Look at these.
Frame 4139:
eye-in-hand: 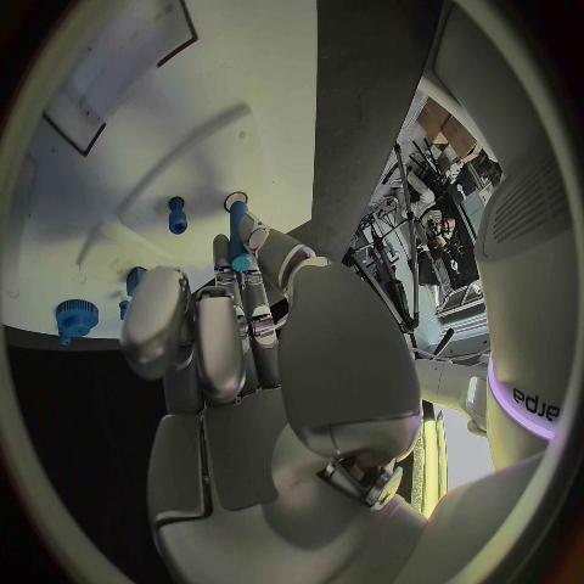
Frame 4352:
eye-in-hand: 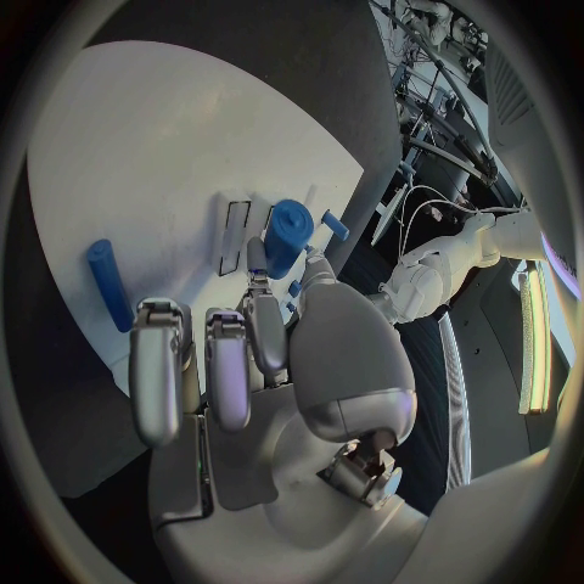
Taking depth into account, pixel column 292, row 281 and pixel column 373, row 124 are 10 in apart.
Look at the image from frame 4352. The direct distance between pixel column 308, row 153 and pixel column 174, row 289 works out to 6 in.
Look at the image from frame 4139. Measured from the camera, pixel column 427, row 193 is 57 in away.
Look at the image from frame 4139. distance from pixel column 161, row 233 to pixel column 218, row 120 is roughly 4 in
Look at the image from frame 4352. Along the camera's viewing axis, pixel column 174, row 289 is 4 in out.
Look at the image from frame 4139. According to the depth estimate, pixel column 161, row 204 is 4 in from the camera.
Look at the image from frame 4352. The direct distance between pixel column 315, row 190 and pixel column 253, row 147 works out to 4 in.
